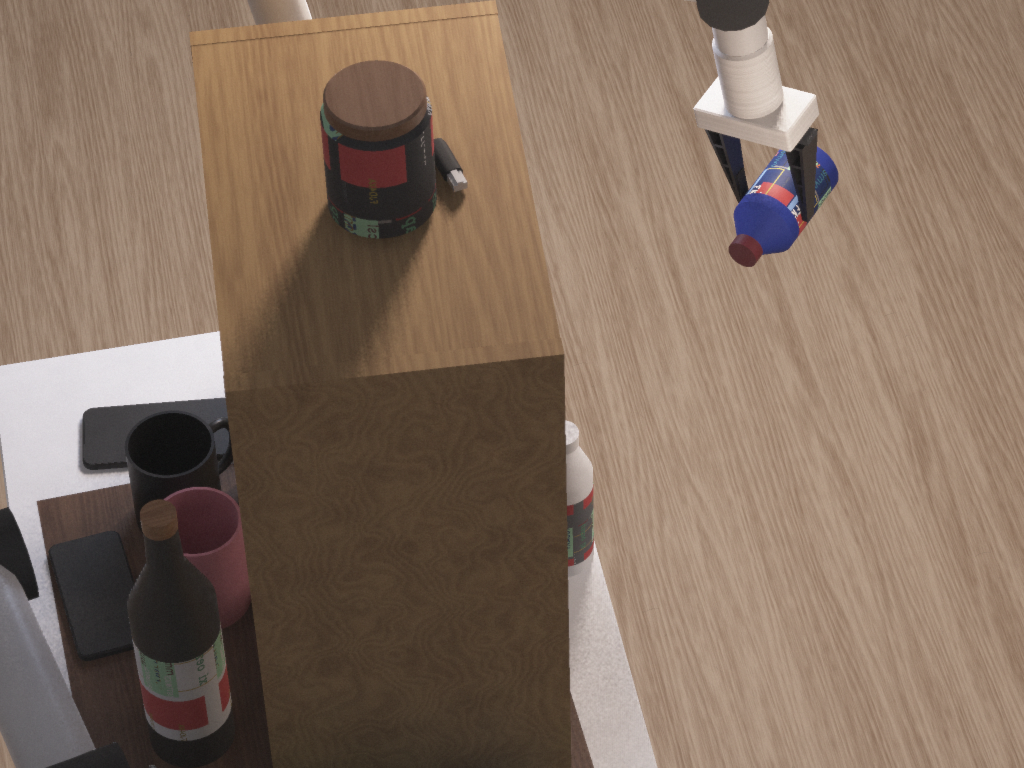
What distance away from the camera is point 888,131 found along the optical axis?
14.414 ft

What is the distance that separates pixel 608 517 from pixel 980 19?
1025 mm

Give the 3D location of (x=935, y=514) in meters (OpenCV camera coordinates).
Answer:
(0.502, 0.155, 3.944)

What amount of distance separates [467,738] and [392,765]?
0.070m

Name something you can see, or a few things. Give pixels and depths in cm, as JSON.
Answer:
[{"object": "phone", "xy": [95, 593], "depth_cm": 305.5}, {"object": "bottle", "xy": [776, 209], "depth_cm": 312.2}]

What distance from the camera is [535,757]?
2858 millimetres

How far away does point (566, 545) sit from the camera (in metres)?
2.655

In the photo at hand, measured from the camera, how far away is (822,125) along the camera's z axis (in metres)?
4.404

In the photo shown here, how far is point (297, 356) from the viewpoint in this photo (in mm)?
2496

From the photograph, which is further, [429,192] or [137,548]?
[137,548]

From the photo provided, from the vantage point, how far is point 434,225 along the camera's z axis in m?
2.587

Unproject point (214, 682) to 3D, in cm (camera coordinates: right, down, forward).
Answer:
(-25.6, 25.7, 286.3)

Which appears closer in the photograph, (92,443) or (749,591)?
(92,443)

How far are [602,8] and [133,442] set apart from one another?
1671 millimetres

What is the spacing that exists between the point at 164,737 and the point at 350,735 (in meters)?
0.197

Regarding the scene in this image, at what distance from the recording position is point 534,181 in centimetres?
434.5

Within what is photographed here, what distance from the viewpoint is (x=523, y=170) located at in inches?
103.42

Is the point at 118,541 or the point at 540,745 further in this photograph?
the point at 118,541
